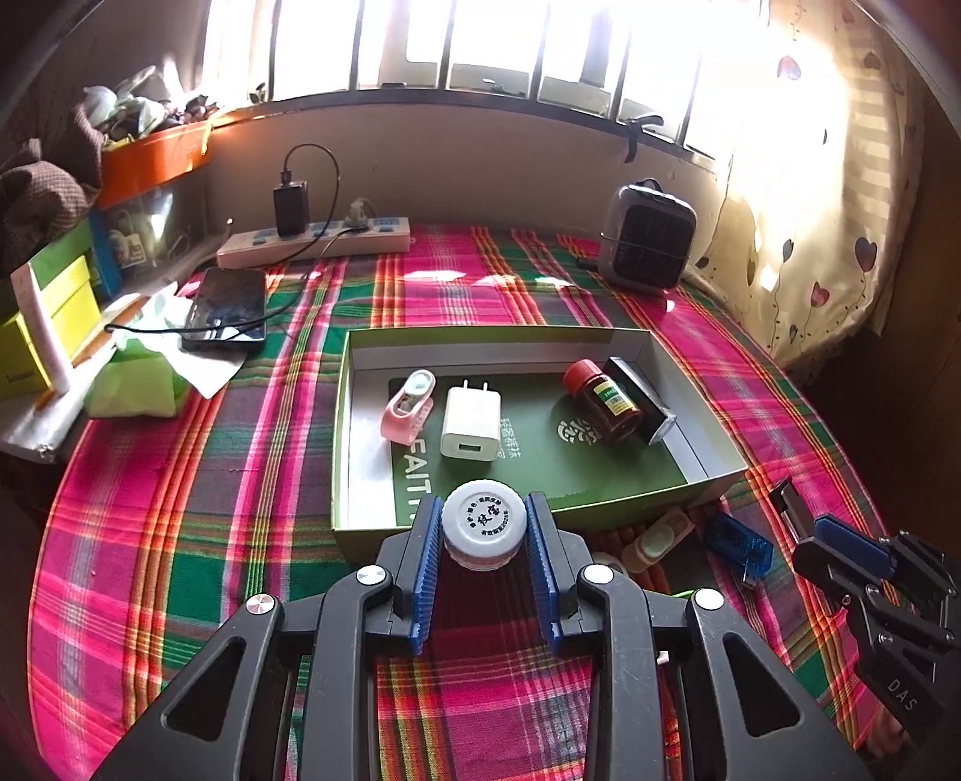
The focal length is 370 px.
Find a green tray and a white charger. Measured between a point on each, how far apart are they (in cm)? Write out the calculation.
Green tray: pixel (715, 481), depth ≈ 18.3 cm
White charger: pixel (472, 422), depth ≈ 20.6 cm
Offset across the image ≈ 14.8 cm
Depth offset = 20.6 - 18.3 = 2.3 cm
Total distance = sqrt(offset across the image^2 + depth offset^2) = sqrt(14.8^2 + 2.3^2) = 15.0 cm
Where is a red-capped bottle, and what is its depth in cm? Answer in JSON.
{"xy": [601, 406], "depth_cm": 22.5}
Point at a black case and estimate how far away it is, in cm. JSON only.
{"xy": [640, 400], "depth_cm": 23.7}
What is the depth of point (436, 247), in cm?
44.2
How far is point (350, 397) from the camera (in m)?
0.228
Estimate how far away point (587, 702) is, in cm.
12.3
